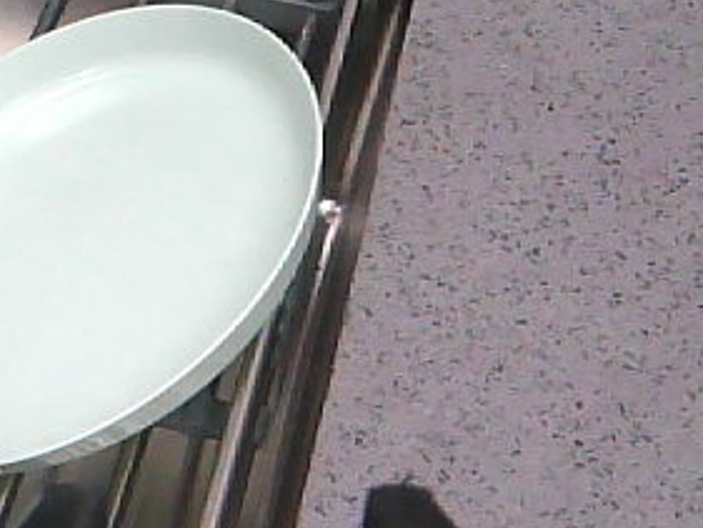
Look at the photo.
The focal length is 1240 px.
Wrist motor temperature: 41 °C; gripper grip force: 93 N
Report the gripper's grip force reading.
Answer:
The gripper's grip force is 93 N.
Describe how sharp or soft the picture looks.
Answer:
Slightly soft and grainy
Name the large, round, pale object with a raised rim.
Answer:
A shallow pan or plate
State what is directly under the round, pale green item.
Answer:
A rack of dark metal bars
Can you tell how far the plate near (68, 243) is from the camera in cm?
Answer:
38.9cm
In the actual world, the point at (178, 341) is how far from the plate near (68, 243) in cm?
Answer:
6.9cm
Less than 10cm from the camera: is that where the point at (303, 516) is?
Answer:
no
